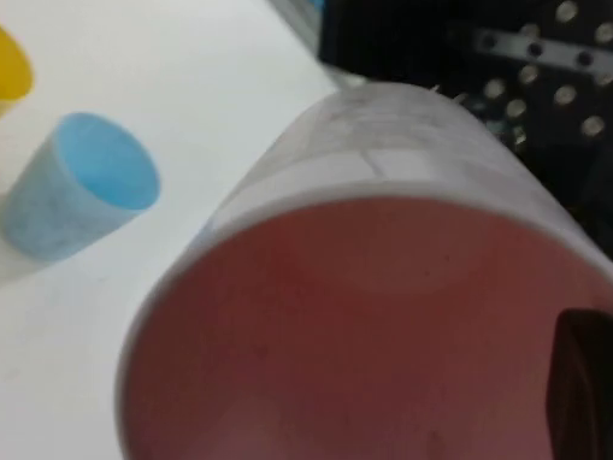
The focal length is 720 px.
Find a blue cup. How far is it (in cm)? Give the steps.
Pixel: (90, 180)
Opposite edges: (34, 257), (128, 134)
Apparent size = sqrt((128 - 34)^2 + (257 - 134)^2) = 155 px
True size ≈ 10.5 cm
Depth = focal length * true size / apparent size = 720 * 10.5 / 155 = 48.8 cm
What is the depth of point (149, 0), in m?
0.847
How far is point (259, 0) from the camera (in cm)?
111.7
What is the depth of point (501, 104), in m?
0.239
